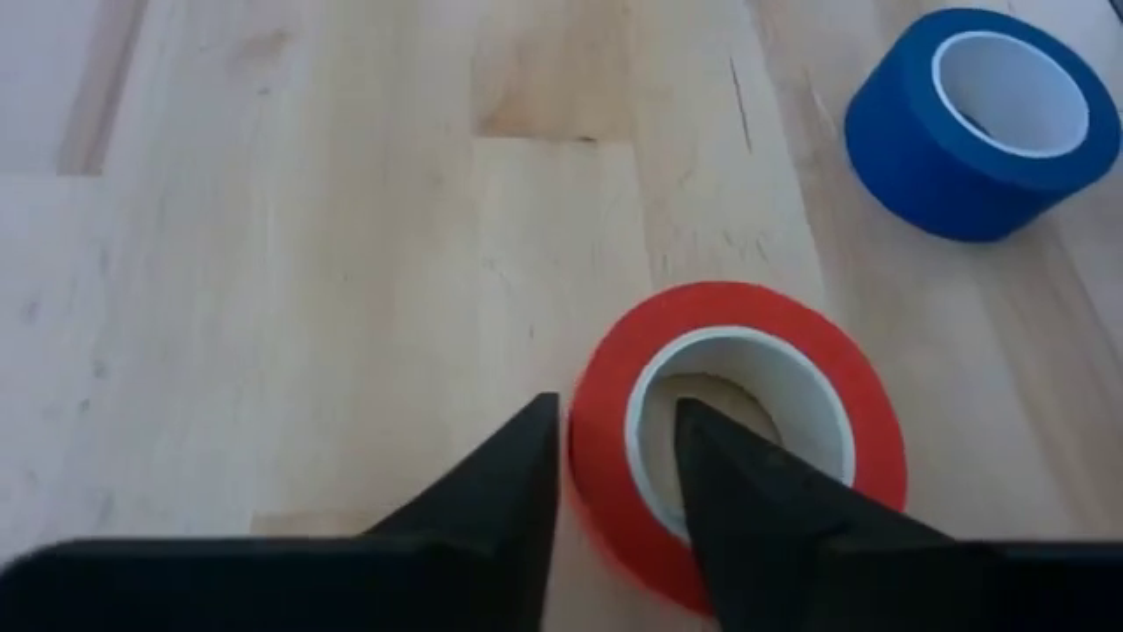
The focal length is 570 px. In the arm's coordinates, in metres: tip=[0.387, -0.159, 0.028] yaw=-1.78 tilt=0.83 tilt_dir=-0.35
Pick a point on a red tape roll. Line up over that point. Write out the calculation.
Red tape roll: at (727, 330)
Spot straight below the gripper: (619, 419)
Error right in the picture: about 0.018 m
Error up in the picture: about 0.014 m
Picture right, in the arm's axes = (cos(yaw), sin(yaw)) = (cos(-1.78), sin(-1.78)) = (-0.208, -0.978)
Picture up, in the arm's axes = (-sin(yaw), cos(yaw)) = (0.978, -0.208)
Move = error right * picture right + error up * picture up = 0.018 * (-0.208, -0.978) + 0.014 * (0.978, -0.208) = (0.010, -0.021) m
Target = tip + move = (0.387, -0.159) + (0.010, -0.021) = (0.397, -0.180) m
Length of the move = sqrt(0.010^2 + (-0.021)^2) = 0.023 m
Lined up to begin with (within 0.02 m)? 0.023 >= 0.02, so no
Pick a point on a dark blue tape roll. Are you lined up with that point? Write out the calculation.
Dark blue tape roll: at (969, 190)
Spot straight below the gripper: (619, 419)
Error right in the picture: about 0.090 m
Error up in the picture: about 0.060 m
Picture right, in the arm's axes = (cos(yaw), sin(yaw)) = (cos(-1.78), sin(-1.78)) = (-0.208, -0.978)
Picture up, in the arm's axes = (-sin(yaw), cos(yaw)) = (0.978, -0.208)
Move = error right * picture right + error up * picture up = 0.090 * (-0.208, -0.978) + 0.060 * (0.978, -0.208) = (0.040, -0.101) m
Target = tip + move = (0.387, -0.159) + (0.040, -0.101) = (0.427, -0.260) m
Length of the move = sqrt(0.040^2 + (-0.101)^2) = 0.109 m
Lined up (within 0.02 m)? 0.109 >= 0.02, so no
